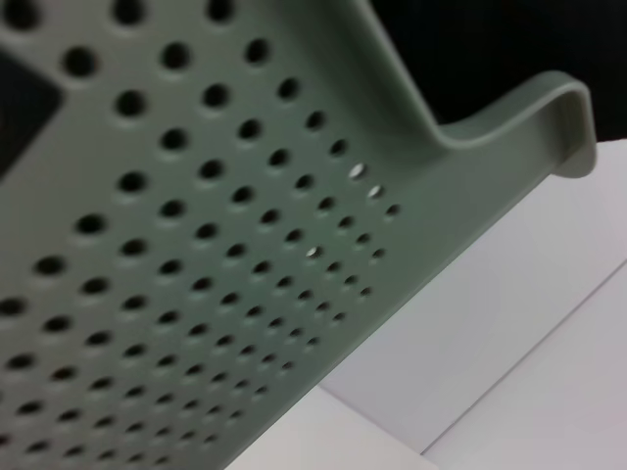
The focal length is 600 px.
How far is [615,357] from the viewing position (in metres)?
0.644

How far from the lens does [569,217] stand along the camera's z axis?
0.534m

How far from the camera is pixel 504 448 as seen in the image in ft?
2.135

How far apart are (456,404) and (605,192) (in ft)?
0.815

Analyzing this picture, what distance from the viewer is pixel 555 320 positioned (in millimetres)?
584

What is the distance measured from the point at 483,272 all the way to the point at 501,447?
8.92 inches

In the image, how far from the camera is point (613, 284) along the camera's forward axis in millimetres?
586

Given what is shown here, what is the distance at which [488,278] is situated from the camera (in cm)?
54.7

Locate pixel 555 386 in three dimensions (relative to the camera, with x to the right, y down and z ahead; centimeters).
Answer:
(26.0, 15.6, 63.0)

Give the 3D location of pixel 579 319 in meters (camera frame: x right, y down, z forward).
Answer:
(0.268, 0.081, 0.593)

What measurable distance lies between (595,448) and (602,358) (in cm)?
14.7

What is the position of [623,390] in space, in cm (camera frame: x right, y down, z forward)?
(35.6, 17.2, 67.7)

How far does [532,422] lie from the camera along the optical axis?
0.646 meters

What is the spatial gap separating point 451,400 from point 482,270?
0.148 m

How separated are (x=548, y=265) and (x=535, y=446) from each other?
24.2 centimetres

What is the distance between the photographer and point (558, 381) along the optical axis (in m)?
0.628

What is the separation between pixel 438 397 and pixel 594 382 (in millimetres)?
186

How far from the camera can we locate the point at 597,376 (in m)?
0.647
